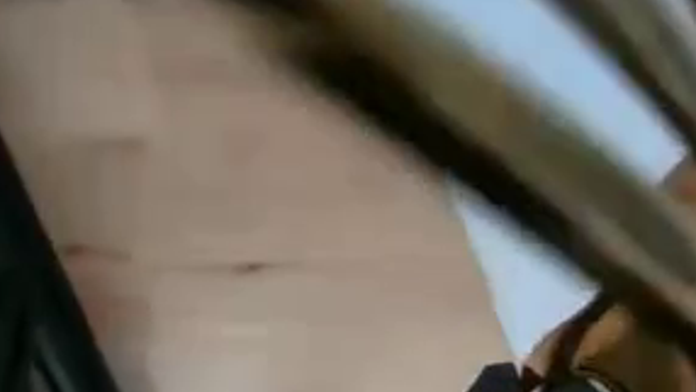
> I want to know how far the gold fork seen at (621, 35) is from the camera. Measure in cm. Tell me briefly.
The gold fork seen at (621, 35) lies at roughly 19.4 cm from the camera.
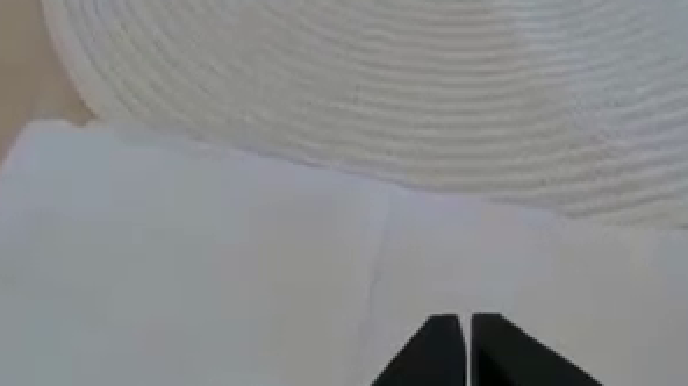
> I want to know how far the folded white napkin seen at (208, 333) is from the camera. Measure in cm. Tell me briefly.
The folded white napkin seen at (208, 333) lies at roughly 21.3 cm from the camera.
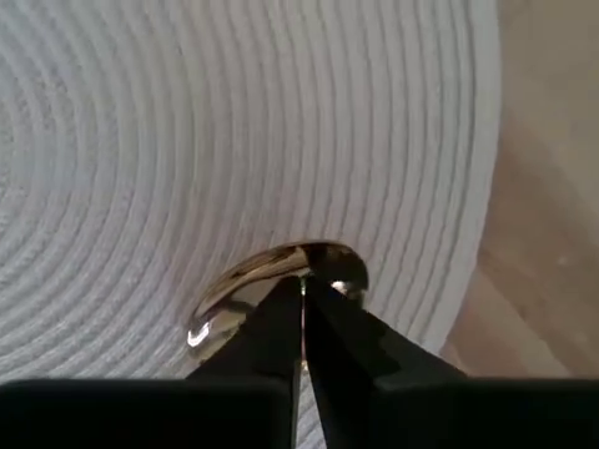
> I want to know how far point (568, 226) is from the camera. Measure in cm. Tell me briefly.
Point (568, 226) lies at roughly 14.8 cm from the camera.
